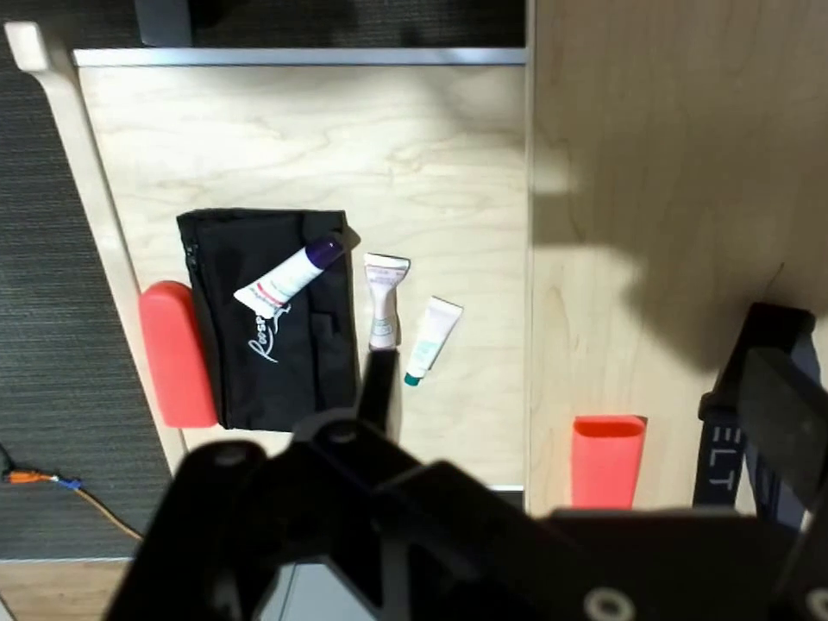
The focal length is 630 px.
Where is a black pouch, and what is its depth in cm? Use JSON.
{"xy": [282, 359], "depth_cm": 44.4}
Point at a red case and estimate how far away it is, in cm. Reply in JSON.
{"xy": [166, 313], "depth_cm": 42.4}
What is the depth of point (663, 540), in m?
0.091
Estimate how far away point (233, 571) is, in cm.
8.4
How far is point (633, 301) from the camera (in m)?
0.348
